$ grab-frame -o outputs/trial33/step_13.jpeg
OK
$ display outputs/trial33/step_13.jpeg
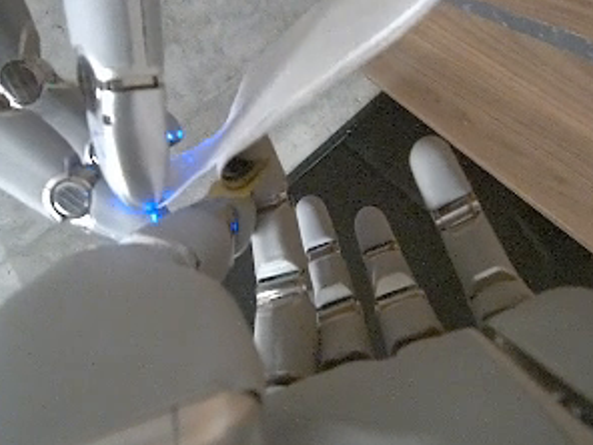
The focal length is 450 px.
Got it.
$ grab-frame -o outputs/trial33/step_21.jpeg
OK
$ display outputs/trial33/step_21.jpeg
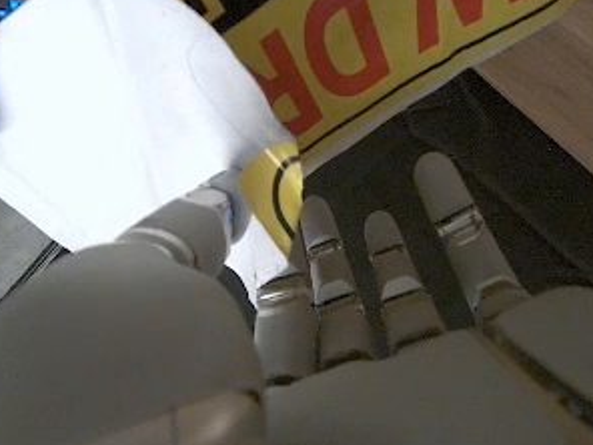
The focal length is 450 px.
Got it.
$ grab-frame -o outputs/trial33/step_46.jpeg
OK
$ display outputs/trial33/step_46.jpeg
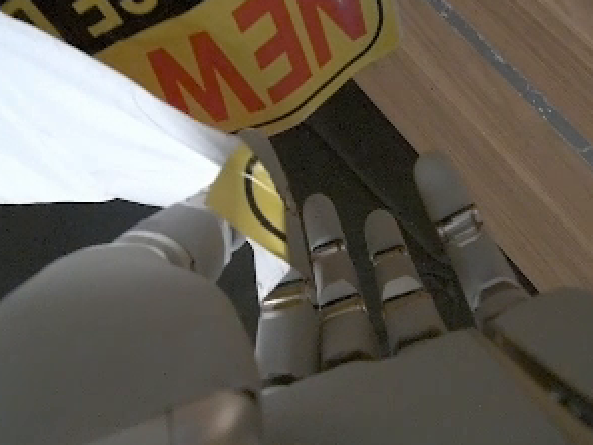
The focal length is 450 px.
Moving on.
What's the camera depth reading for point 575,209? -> From where the picture was taken, point 575,209 is about 40.9 centimeters away.
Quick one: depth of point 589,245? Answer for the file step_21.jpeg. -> Point 589,245 sits 49.8 centimeters from the camera.
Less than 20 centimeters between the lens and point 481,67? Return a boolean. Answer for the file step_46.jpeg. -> false
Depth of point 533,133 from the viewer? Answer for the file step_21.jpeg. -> The camera sees point 533,133 at a depth of 56.2 centimeters.
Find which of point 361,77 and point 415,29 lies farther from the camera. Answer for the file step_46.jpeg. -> Between point 415,29 and point 361,77, the one that lies farther from the camera is point 361,77.
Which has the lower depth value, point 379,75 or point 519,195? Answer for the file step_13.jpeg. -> Out of point 379,75 and point 519,195, closest to the camera is point 519,195.
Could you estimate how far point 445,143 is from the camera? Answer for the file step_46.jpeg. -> Point 445,143 lies at roughly 54.8 centimeters from the camera.
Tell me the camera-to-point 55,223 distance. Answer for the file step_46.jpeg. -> Relative to the camera, point 55,223 sits at a depth of 71.3 centimeters.
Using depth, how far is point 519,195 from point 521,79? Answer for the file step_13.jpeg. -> Going straight from point 519,195 to point 521,79 covers 19.0 centimeters.
